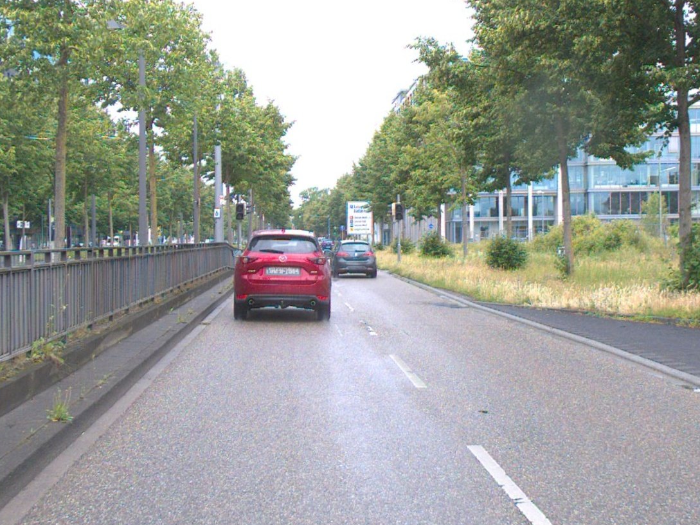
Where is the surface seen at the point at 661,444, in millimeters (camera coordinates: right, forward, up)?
(2365, 7972, -1316)

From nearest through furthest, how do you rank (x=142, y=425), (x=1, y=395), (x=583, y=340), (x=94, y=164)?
(x=1, y=395), (x=142, y=425), (x=583, y=340), (x=94, y=164)

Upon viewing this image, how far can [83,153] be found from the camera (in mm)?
59952

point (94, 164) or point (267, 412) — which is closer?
point (267, 412)

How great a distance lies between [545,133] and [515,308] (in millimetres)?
11495

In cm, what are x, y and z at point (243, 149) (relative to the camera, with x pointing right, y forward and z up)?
(-515, 5012, 523)

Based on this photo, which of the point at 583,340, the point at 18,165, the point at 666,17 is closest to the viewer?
the point at 583,340

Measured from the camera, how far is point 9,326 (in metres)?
8.66

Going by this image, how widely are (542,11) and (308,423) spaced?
58.7 ft

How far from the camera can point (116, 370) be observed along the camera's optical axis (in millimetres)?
10779

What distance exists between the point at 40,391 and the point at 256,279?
9.48 metres

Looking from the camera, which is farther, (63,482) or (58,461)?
(58,461)

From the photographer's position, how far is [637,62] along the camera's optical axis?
77.2 ft

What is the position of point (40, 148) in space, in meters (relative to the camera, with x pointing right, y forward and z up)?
(-15.76, 52.39, 5.52)

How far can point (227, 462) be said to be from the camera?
23.6 feet

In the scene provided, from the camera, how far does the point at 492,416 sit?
29.9 ft

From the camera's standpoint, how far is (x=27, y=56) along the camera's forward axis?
12.7 metres

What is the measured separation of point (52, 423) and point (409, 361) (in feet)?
21.0

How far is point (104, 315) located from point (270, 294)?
567 centimetres

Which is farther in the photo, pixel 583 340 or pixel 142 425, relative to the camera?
pixel 583 340

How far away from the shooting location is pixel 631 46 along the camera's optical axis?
22.2m

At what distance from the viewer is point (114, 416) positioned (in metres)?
8.96

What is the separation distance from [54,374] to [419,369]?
179 inches
